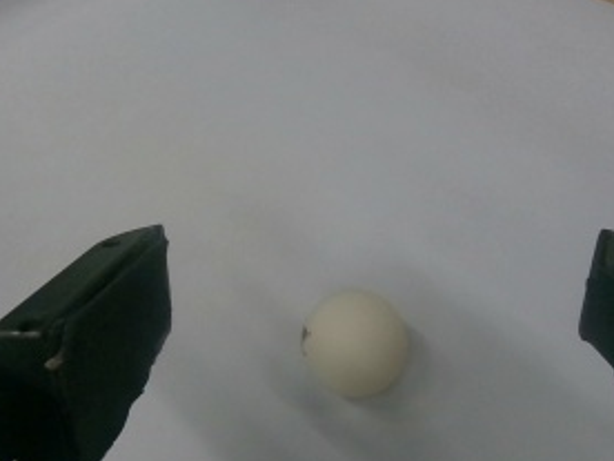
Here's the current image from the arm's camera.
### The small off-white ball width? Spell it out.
thirty-eight millimetres

